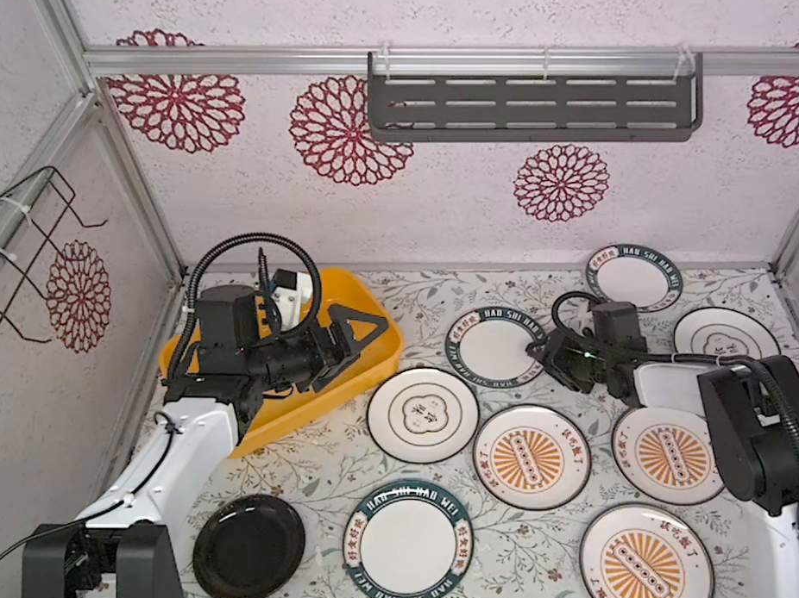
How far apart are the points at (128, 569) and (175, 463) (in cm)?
10.7
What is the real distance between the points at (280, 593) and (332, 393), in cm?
28.6
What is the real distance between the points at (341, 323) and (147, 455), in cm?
26.8
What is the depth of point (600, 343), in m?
0.914
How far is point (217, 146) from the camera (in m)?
1.080
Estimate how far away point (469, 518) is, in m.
0.915
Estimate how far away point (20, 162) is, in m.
0.840
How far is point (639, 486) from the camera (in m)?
0.942
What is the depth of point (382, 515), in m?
0.918
